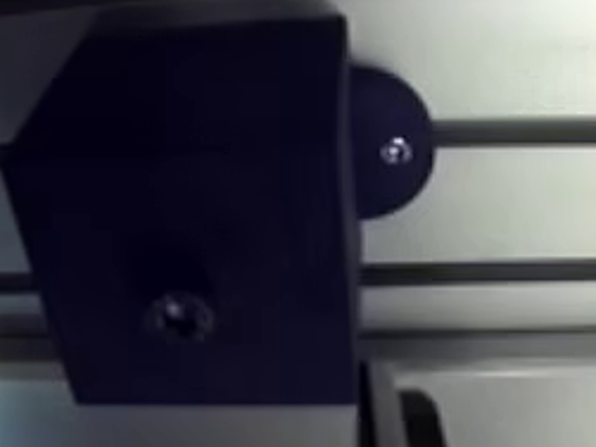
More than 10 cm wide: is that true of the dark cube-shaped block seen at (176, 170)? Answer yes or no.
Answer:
No
